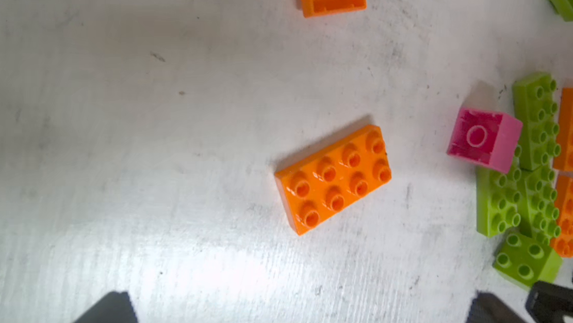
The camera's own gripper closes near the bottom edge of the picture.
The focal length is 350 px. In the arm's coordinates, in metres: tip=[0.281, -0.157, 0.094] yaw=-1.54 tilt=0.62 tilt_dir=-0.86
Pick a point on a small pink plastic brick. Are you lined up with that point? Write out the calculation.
Small pink plastic brick: at (486, 132)
Where the gripper would land if lowered straight down: (219, 213)
Offset right in the image ≈ 0.159 m
Offset up in the image ≈ 0.029 m
Image right, in the arm's axes = (cos(yaw), sin(yaw)) = (cos(-1.54), sin(-1.54)) = (0.031, -1.000)
Image up, in the arm's axes = (-sin(yaw), cos(yaw)) = (1.000, 0.031)
Move = offset right × image right + offset up × image up = 0.159 × (0.031, -1.000) + 0.029 × (1.000, 0.031) = (0.034, -0.158) m
Target = tip + move = (0.281, -0.157) + (0.034, -0.158) = (0.315, -0.315) m
Distance to move = √(0.034² + (-0.158)²) = 0.162 m
Lined up (within 0.02 m)? 0.162 ≥ 0.02, so no
